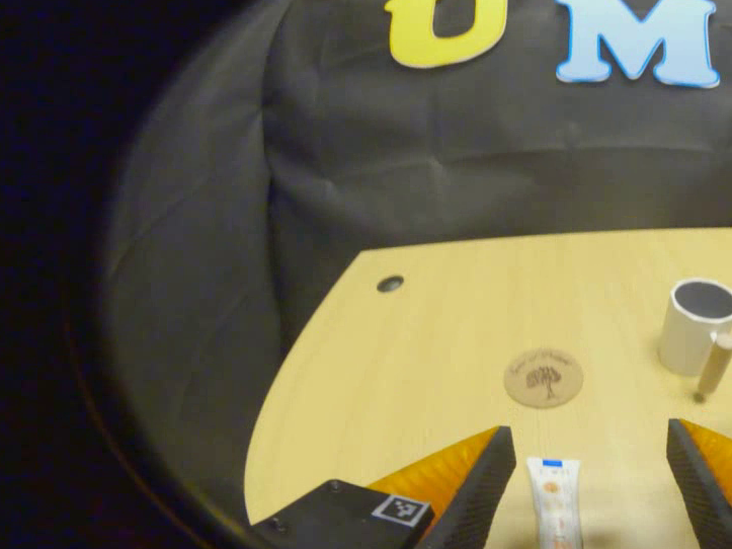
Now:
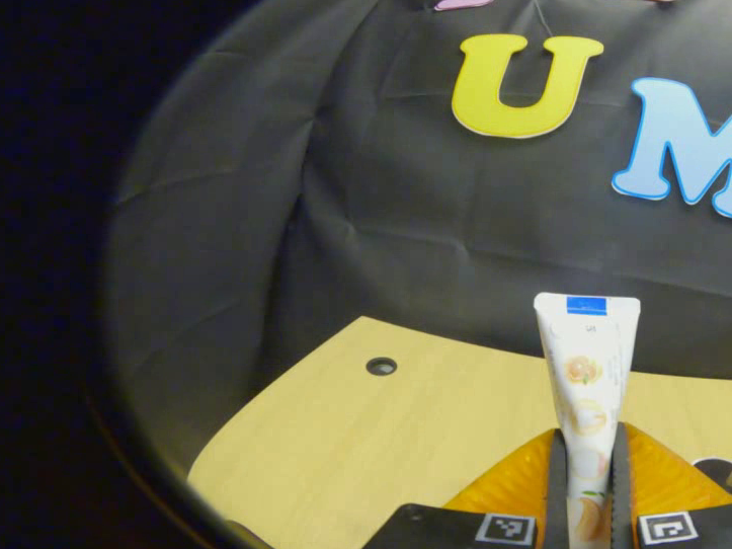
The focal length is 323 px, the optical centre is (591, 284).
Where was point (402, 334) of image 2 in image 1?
[401, 252]
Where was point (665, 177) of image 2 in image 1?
[605, 60]
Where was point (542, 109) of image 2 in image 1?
[476, 33]
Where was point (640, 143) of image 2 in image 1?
[574, 39]
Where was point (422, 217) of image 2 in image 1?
[391, 149]
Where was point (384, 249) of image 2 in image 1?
[364, 189]
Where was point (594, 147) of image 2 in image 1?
[533, 51]
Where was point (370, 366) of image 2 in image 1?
[380, 287]
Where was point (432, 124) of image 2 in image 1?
[377, 73]
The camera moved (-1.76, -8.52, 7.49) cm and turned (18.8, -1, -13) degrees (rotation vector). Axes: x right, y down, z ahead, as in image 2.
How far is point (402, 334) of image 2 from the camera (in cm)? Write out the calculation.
In image 1: (401, 252)
Lens distortion: too large to triangulate
Estimated depth ~ 64.5 cm
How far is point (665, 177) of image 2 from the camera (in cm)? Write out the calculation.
In image 1: (605, 60)
Lens distortion: too large to triangulate
Estimated depth ~ 72.0 cm
